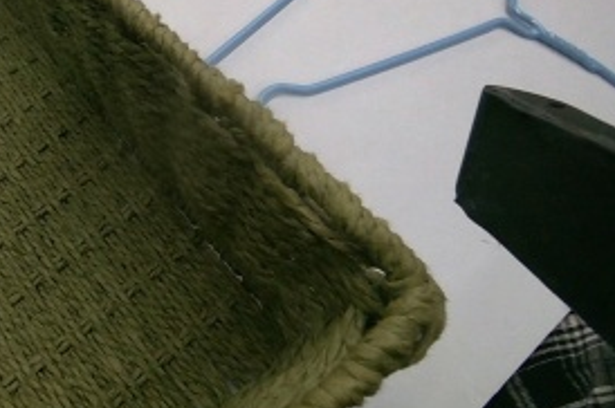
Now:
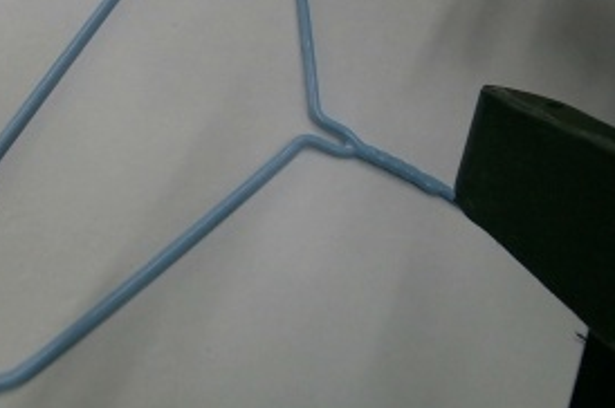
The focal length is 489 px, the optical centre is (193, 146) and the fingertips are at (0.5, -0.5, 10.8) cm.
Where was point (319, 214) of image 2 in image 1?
[504, 62]
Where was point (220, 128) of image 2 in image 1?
[442, 3]
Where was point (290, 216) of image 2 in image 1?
[484, 59]
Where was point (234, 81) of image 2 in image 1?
out of view
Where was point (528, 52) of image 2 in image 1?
out of view
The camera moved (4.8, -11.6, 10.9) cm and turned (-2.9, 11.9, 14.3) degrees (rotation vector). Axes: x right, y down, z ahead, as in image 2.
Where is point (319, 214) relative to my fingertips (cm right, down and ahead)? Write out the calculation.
Match in image 1: (504, 62)
Lens distortion: small
Without the rotation = (504, 62) rotated by (2.9, -11.9, -14.3) degrees = (351, -11)
Parallax in y = -11 - 214 = -225 px
Pixels from centre = -11 - 146 = -157 px
Depth = (focal length * move down - pixels from centre * move ahead) / parallax = (489 * (-11.6) - (-157) * 10.9) / (-225) = (-5672.4 - (-1711.3)) / (-225) = -3961.1 / (-225) = 17.6 cm
Right of the camera = (x - centre x) * depth / focal length = (319 - 193) * 17.6 / 489 = 4.5 cm
Down from the camera = (y - centre y) * depth / focal length = (214 - 146) * 17.6 / 489 = 2.4 cm
Offset = (right, down, depth) - fingertips = (4.5, 2.4, 17.6) - (0.5, -0.5, 10.8) = (4.0, 2.9, 6.8) cm
If I closed now, would that point be between the fingertips? no
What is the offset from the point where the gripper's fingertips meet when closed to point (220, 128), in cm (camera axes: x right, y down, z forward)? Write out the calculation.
Match in image 1: (442, 3)
Lens distortion: small
Without the rotation = (442, 3) rotated by (2.9, -11.9, -14.3) degrees = (287, -55)
Parallax in y = -55 - 128 = -183 px
Pixels from centre = -55 - 146 = -201 px
Depth = (focal length * move down - pixels from centre * move ahead) / parallax = (489 * (-11.6) - (-201) * 10.9) / (-183) = (-5672.4 - (-2190.9)) / (-183) = -3481.5 / (-183) = 19.0 cm
Right of the camera = (x - centre x) * depth / focal length = (220 - 193) * 19.0 / 489 = 1.0 cm
Down from the camera = (y - centre y) * depth / focal length = (128 - 146) * 19.0 / 489 = -0.7 cm
Offset = (right, down, depth) - fingertips = (1.0, -0.7, 19.0) - (0.5, -0.5, 10.8) = (0.5, -0.2, 8.2) cm
If I closed now, would that point be between the fingertips? no
